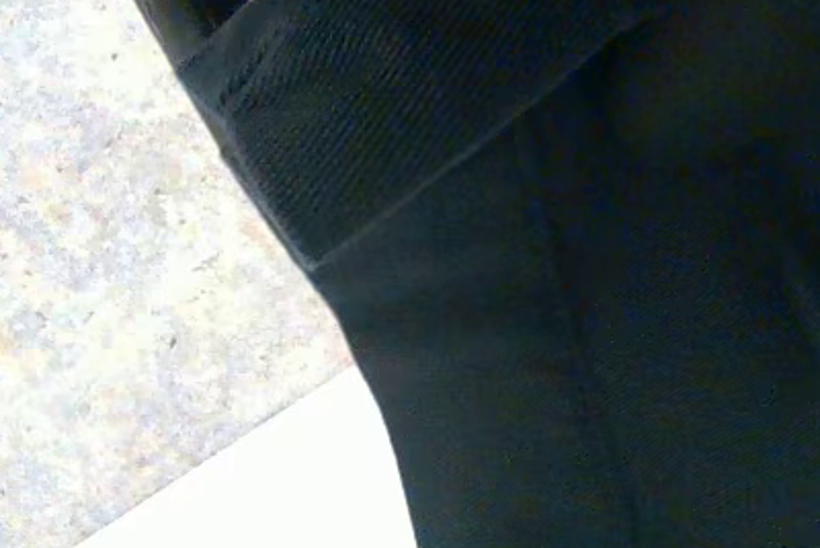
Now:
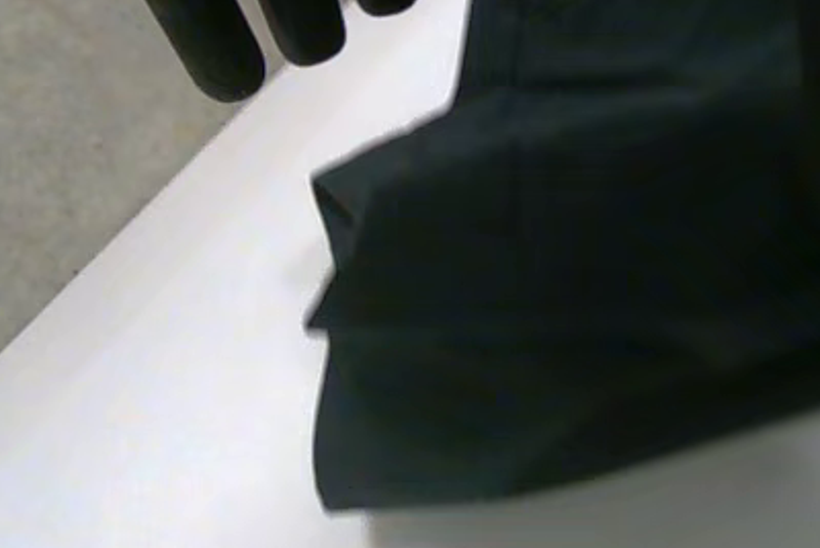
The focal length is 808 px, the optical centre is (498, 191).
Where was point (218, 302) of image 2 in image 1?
[337, 537]
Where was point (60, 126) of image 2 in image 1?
[241, 335]
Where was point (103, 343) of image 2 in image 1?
[234, 536]
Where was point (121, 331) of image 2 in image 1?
[251, 531]
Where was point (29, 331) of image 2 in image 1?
[166, 496]
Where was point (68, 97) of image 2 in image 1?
[254, 314]
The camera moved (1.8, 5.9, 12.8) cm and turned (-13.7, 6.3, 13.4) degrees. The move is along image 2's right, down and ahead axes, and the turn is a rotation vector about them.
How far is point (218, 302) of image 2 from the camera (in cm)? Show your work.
Match in image 1: (337, 537)
Lens distortion: small
Corrected for the turn = (337, 537) rotated by (13.7, -6.3, -13.4) degrees = (318, 368)
Parallax in x = 318 - 218 = 100 px
Pixels from centre = 318 - 498 = -180 px
Depth = (focal length × move right - pixels from centre × move ahead) / parallax = (808 × 1.8 - (-180) × 12.8) / 100 = (1454.4 - (-2304)) / 100 = 3758.4 / 100 = 37.6 cm
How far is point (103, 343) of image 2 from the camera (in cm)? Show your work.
Match in image 1: (234, 536)
Lens distortion: small
Corrected for the turn = (234, 536) rotated by (13.7, -6.3, -13.4) degrees = (220, 393)
Parallax in x = 220 - 103 = 117 px
Pixels from centre = 220 - 498 = -278 px
Depth = (focal length × move right - pixels from centre × move ahead) / parallax = (808 × 1.8 - (-278) × 12.8) / 117 = (1454.4 - (-3558.4)) / 117 = 5012.8 / 117 = 42.8 cm
